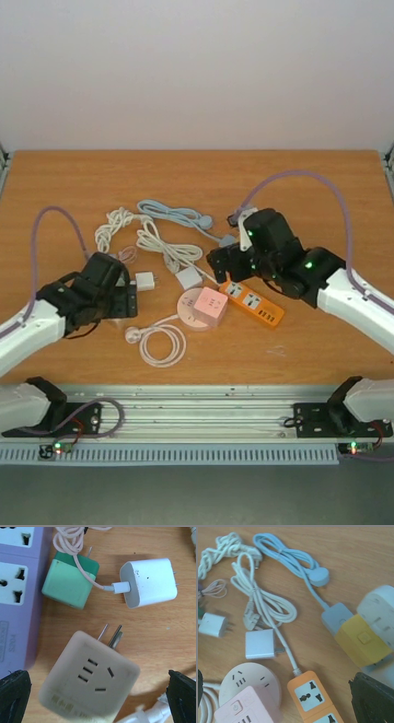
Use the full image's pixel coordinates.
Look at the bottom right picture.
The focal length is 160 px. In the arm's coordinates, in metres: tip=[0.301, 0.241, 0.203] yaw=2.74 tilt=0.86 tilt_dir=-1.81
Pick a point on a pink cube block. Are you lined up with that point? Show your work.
Pink cube block: pixel (248, 710)
Spot straight below the gripper: (297, 686)
Offset right in the picture ≈ -0.055 m
Offset up in the picture ≈ -0.029 m
Picture right, in the arm's axes = (cos(yaw), sin(yaw)) = (cos(2.74), sin(2.74)) = (-0.920, 0.391)
Picture up, in the arm's axes = (-sin(yaw), cos(yaw)) = (-0.391, -0.920)
Move = offset right × picture right + offset up × picture up = -0.055 × (-0.920, 0.391) + (-0.029) × (-0.391, -0.920) = (0.062, 0.005) m
New position = tip + move = (0.301, 0.241) + (0.062, 0.005) = (0.363, 0.246) m
Length of the move = √(0.062² + 0.005²) = 0.062 m
Lined up (within 0.02 m)? 0.062 ≥ 0.02, so no
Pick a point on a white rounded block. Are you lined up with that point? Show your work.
White rounded block: pixel (387, 611)
Spot straight below the gripper: (297, 686)
Offset right in the picture ≈ 0.097 m
Offset up in the picture ≈ 0.064 m
Picture right, in the arm's axes = (cos(yaw), sin(yaw)) = (cos(2.74), sin(2.74)) = (-0.920, 0.391)
Picture up, in the arm's axes = (-sin(yaw), cos(yaw)) = (-0.391, -0.920)
Move = offset right × picture right + offset up × picture up = 0.097 × (-0.920, 0.391) + 0.064 × (-0.391, -0.920) = (-0.114, -0.021) m
New position = tip + move = (0.301, 0.241) + (-0.114, -0.021) = (0.187, 0.220) m
Length of the move = √((-0.114)² + (-0.021)²) = 0.116 m
Lined up (within 0.02 m)? 0.116 ≥ 0.02, so no
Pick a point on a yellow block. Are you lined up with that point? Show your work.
Yellow block: pixel (361, 639)
Spot straight below the gripper: (297, 686)
Offset right in the picture ≈ 0.084 m
Offset up in the picture ≈ 0.051 m
Picture right, in the arm's axes = (cos(yaw), sin(yaw)) = (cos(2.74), sin(2.74)) = (-0.920, 0.391)
Picture up, in the arm's axes = (-sin(yaw), cos(yaw)) = (-0.391, -0.920)
Move = offset right × picture right + offset up × picture up = 0.084 × (-0.920, 0.391) + 0.051 × (-0.391, -0.920) = (-0.097, -0.014) m
New position = tip + move = (0.301, 0.241) + (-0.097, -0.014) = (0.204, 0.227) m
Length of the move = √((-0.097)² + (-0.014)²) = 0.098 m
Lined up (within 0.02 m)? 0.098 ≥ 0.02, so no
